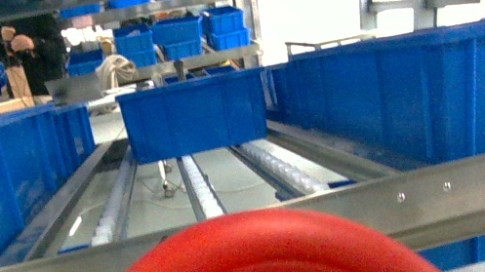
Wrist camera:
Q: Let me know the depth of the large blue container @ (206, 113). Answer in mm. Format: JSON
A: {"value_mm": 917}
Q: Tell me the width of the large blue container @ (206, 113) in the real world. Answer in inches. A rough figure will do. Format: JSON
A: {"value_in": 6}
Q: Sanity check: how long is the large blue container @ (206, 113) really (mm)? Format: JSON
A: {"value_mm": 326}
